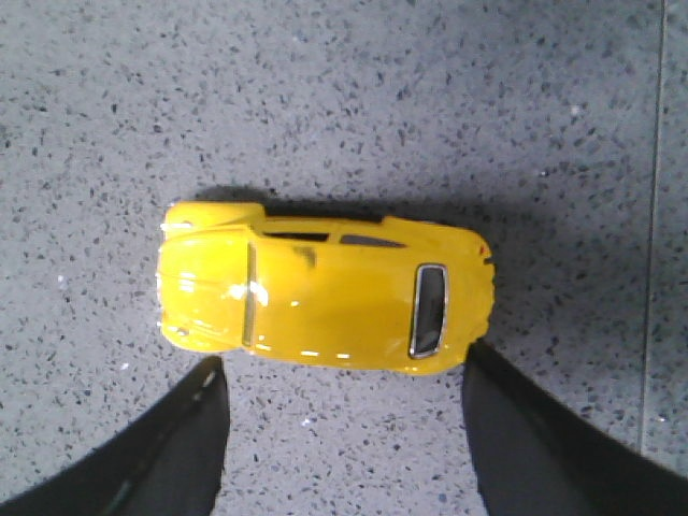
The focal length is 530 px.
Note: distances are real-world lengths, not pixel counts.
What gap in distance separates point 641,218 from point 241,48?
0.452ft

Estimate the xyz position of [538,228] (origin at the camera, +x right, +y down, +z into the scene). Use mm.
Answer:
(63, -5, 169)

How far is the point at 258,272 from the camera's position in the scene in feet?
0.480

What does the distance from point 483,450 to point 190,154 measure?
0.431 feet

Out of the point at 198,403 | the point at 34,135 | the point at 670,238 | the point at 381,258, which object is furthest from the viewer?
the point at 34,135

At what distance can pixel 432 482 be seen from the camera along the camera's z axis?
18.3 cm

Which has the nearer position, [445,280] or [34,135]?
[445,280]

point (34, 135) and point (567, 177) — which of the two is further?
point (34, 135)

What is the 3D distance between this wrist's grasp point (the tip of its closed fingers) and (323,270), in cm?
3.6

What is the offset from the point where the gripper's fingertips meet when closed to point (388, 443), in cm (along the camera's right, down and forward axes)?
(1.4, 3.6, 6.7)

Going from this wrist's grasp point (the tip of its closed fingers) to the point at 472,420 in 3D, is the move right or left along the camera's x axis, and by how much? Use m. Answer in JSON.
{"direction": "right", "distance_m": 0.024}

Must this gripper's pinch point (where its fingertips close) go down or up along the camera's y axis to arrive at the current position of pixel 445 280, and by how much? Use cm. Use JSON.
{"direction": "up", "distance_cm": 2.2}

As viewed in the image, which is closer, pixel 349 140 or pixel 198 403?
pixel 198 403

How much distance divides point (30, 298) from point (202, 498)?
5.36 inches

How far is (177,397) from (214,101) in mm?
113

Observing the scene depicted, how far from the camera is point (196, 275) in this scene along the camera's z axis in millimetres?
155

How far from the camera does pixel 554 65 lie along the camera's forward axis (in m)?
0.163

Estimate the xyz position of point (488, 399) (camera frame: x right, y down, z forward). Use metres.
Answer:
(0.027, 0.028, 0.097)

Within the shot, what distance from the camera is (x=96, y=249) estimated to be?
18.9 centimetres

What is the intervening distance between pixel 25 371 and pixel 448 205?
16.5 centimetres

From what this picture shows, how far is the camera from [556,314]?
6.75 inches

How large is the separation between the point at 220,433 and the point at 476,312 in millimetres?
80

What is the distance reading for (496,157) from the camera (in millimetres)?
168

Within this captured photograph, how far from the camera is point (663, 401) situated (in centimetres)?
17.0

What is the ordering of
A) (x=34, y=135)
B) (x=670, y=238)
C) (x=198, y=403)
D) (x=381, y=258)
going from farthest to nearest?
(x=34, y=135) → (x=670, y=238) → (x=381, y=258) → (x=198, y=403)

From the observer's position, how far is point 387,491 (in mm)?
185

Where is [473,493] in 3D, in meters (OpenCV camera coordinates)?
(0.045, 0.084, 0.181)
